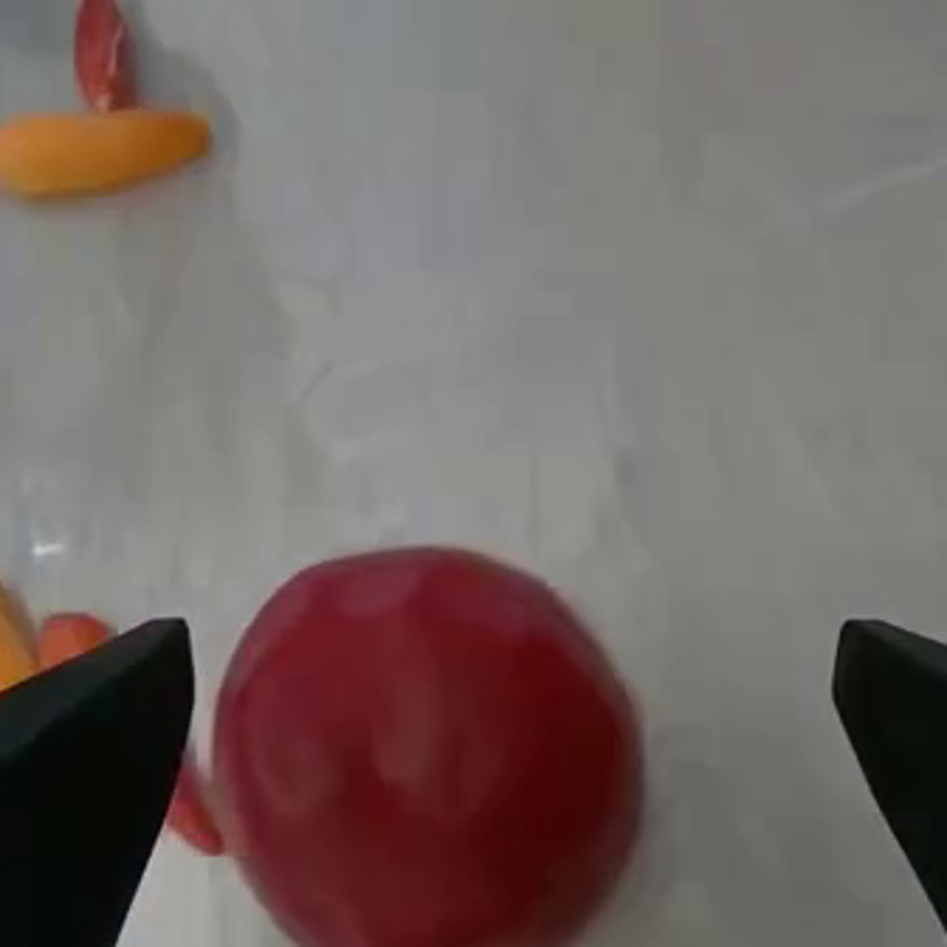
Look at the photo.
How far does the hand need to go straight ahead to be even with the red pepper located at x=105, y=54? 17.0cm
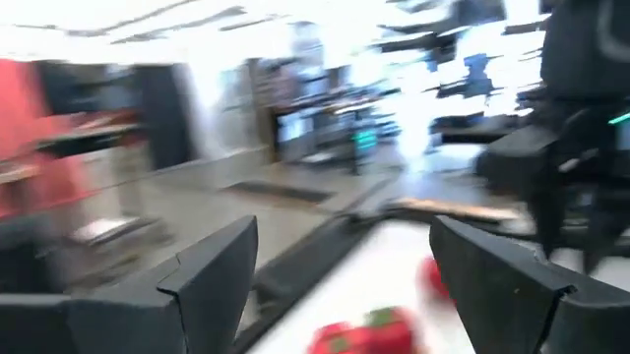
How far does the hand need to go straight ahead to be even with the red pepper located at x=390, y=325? 20.1cm
